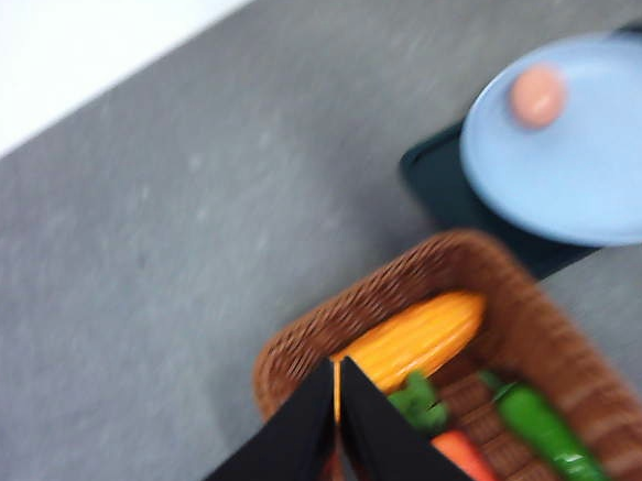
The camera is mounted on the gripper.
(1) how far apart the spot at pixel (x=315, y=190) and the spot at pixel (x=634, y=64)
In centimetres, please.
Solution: Roughly 30.2 cm.
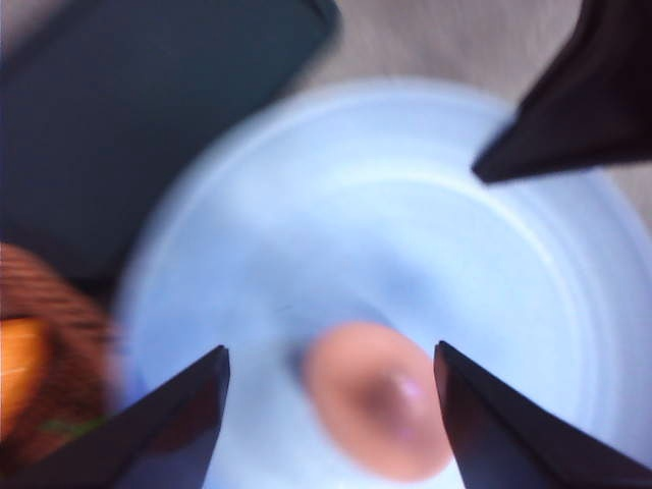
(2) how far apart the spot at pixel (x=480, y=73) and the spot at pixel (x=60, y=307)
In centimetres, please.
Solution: Roughly 29.9 cm.
